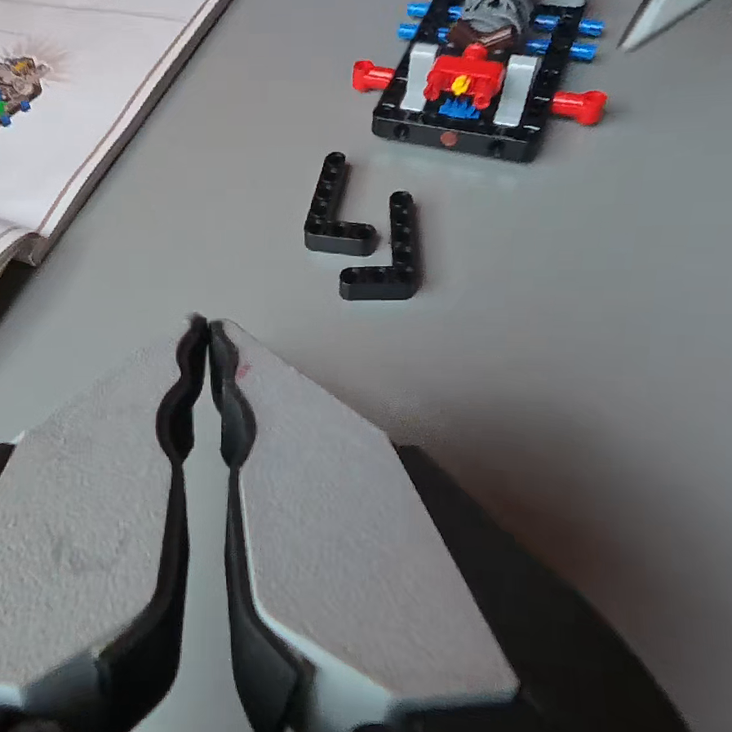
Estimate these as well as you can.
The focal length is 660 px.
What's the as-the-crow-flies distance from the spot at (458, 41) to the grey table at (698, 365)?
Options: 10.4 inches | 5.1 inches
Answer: 5.1 inches
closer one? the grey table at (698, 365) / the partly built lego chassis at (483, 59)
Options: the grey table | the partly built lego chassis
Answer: the grey table
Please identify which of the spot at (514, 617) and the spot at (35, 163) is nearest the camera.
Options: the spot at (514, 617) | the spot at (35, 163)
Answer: the spot at (514, 617)
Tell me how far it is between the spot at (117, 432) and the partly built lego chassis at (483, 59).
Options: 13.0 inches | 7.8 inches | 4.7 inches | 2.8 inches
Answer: 7.8 inches
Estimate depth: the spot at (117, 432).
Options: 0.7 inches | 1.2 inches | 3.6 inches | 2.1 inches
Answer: 3.6 inches
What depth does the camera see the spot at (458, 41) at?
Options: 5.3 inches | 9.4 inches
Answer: 9.4 inches
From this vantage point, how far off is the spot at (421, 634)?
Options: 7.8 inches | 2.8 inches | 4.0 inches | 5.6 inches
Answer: 2.8 inches
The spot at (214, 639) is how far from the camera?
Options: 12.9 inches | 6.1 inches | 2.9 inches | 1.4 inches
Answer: 6.1 inches
